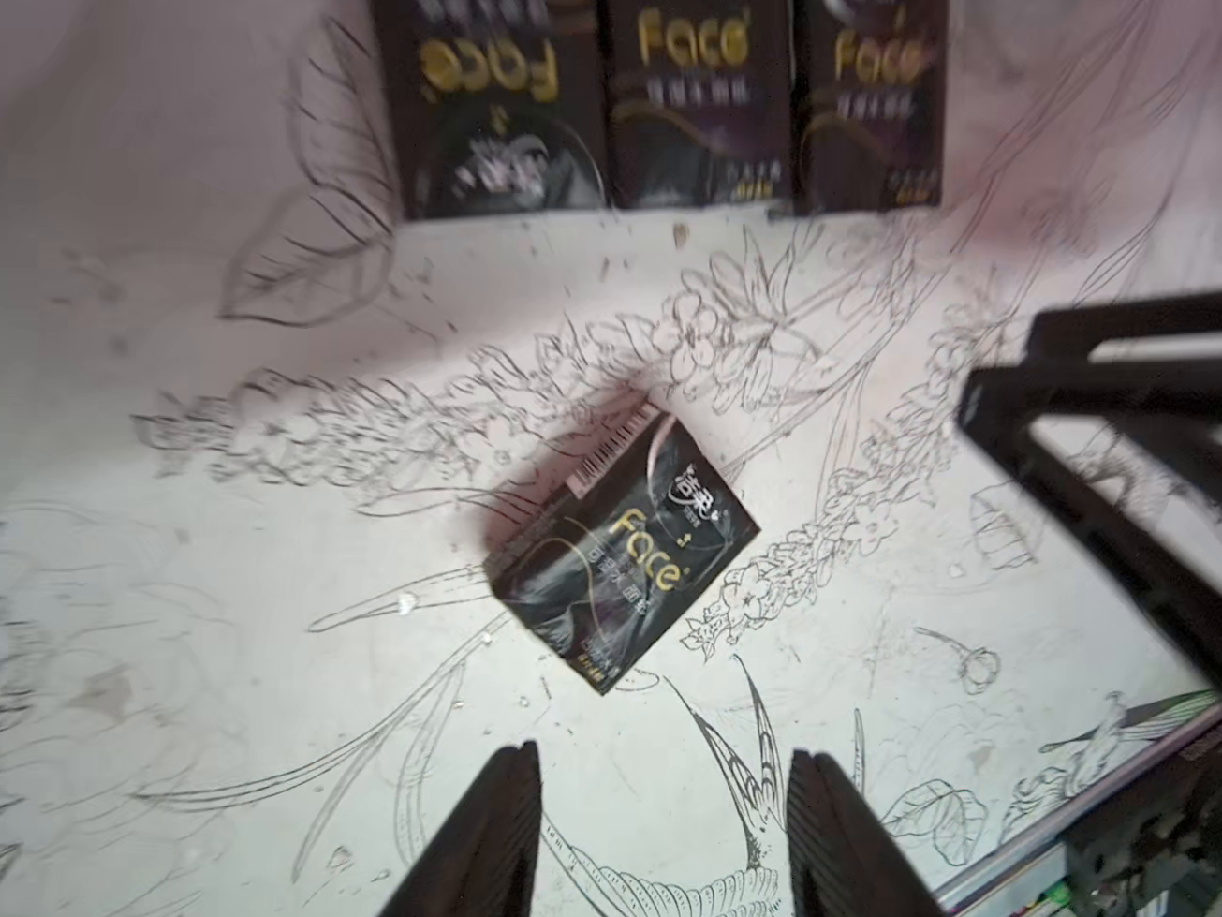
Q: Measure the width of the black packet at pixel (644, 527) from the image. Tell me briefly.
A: That'd be about 6.1 cm.
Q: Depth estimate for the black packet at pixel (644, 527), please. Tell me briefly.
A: 16.4 cm, roughly.
